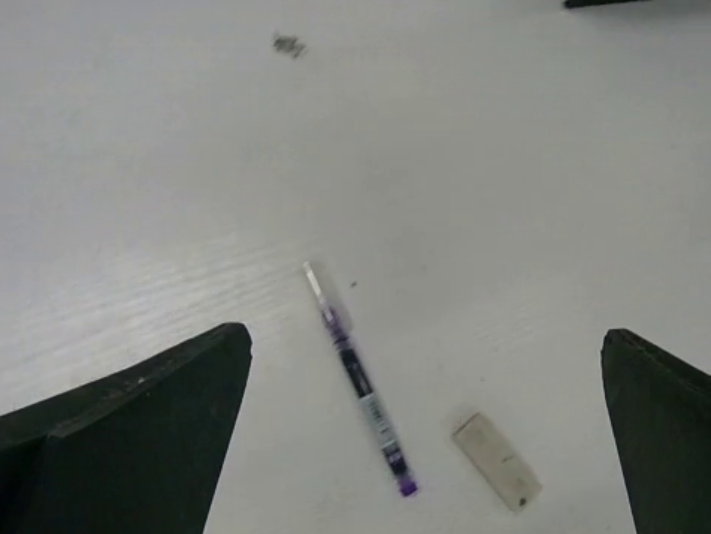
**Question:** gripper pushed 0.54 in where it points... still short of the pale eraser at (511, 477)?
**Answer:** yes

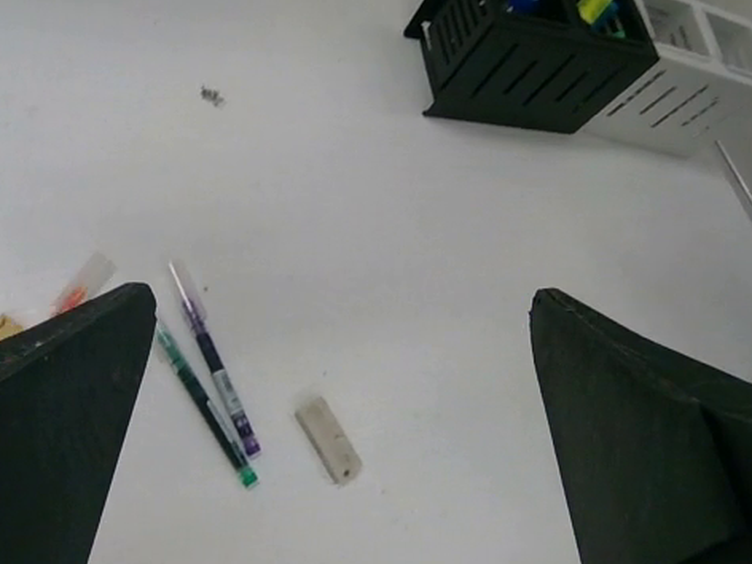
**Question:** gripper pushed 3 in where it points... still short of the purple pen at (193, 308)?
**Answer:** yes

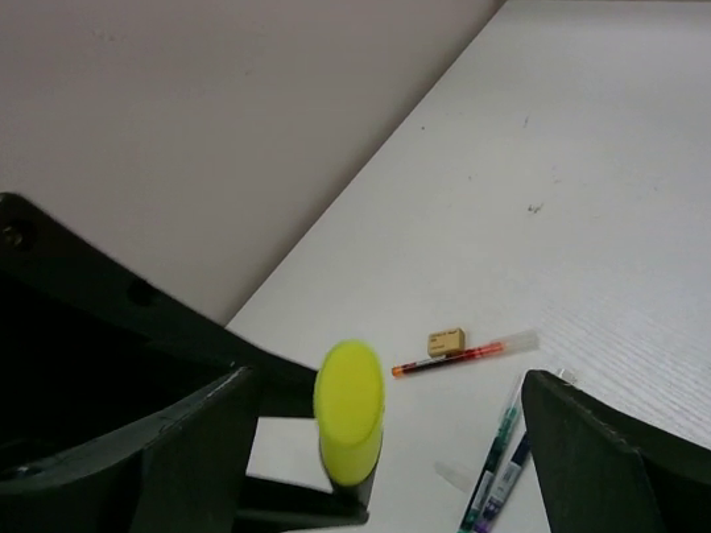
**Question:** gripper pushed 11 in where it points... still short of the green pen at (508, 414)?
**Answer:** no

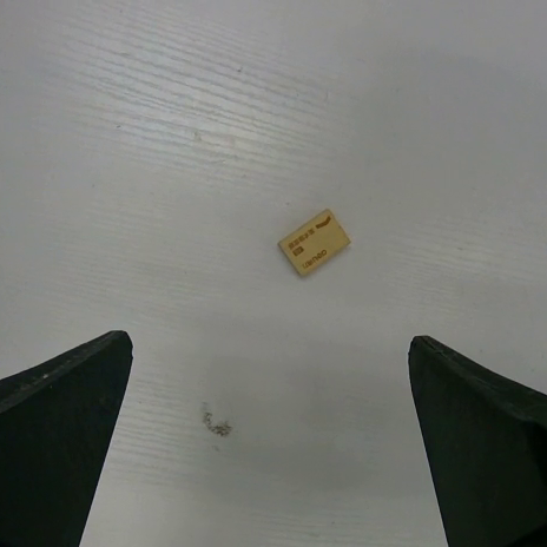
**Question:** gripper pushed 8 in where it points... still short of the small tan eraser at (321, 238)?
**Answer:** no

